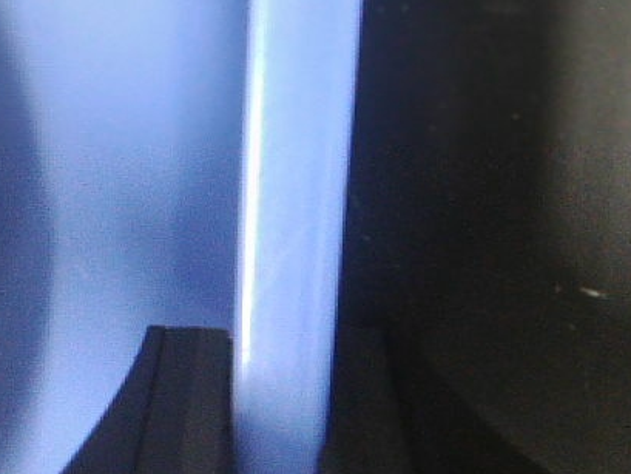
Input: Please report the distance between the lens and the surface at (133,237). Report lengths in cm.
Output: 12.9 cm
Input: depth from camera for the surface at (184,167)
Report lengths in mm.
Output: 125 mm
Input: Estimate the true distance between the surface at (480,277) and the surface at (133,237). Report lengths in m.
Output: 0.059 m
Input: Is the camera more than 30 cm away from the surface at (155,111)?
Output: No
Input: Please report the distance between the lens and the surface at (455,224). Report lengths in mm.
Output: 128 mm
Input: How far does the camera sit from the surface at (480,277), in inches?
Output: 5.1 in
